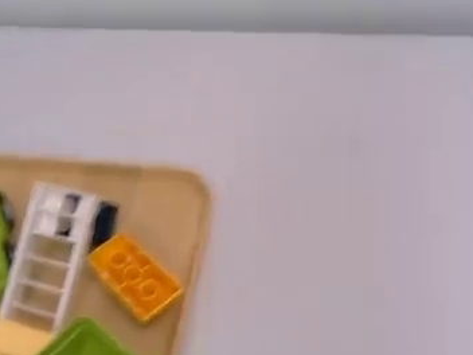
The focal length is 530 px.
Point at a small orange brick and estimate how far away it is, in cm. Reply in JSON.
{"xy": [135, 277], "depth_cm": 33.8}
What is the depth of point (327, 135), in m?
0.421
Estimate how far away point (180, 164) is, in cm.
41.8
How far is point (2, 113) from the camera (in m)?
0.482
